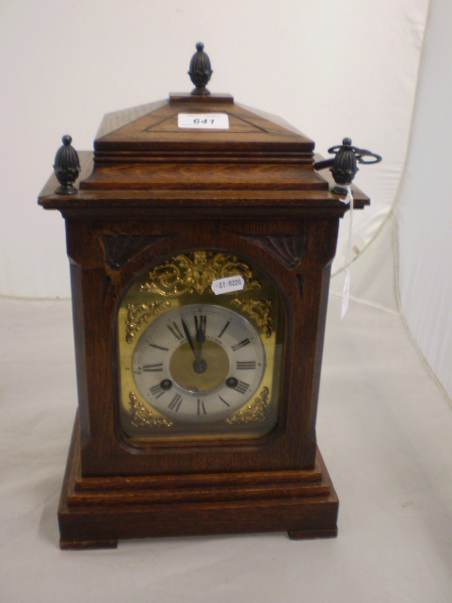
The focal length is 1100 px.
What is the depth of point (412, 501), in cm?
106.5
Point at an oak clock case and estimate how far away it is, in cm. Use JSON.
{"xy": [185, 341], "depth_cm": 95.9}
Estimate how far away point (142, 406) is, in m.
0.977
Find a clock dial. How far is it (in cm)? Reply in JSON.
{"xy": [199, 363], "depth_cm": 97.0}
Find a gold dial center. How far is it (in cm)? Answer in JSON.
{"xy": [198, 378], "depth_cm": 97.5}
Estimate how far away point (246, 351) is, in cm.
96.7
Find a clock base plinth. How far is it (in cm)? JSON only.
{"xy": [192, 503], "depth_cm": 99.4}
